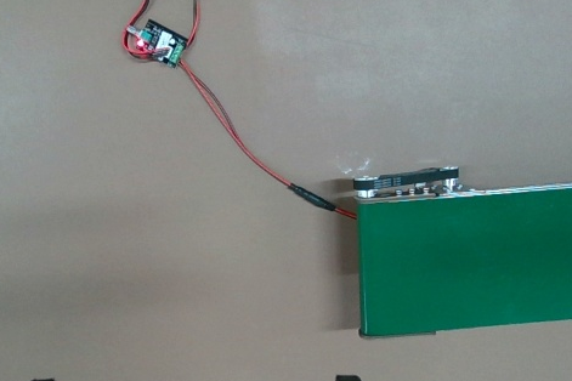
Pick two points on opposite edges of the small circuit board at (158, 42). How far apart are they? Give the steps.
True span ≈ 4.9 cm
Edge pixels: (141, 33), (181, 54)
Span in the image = √((181 − 141)² + (54 − 33)²) = 45 px
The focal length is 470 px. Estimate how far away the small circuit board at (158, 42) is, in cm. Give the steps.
Depth = focal length × true span ÷ span in the image = 470 × 4.9 ÷ 45 = 51.2 cm
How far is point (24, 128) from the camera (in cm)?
54.3
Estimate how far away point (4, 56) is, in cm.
52.8
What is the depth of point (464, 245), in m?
0.50
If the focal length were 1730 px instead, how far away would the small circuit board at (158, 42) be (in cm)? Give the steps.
Depth = focal length × true span ÷ span in the image = 1730 × 4.9 ÷ 45 = 188.4 cm
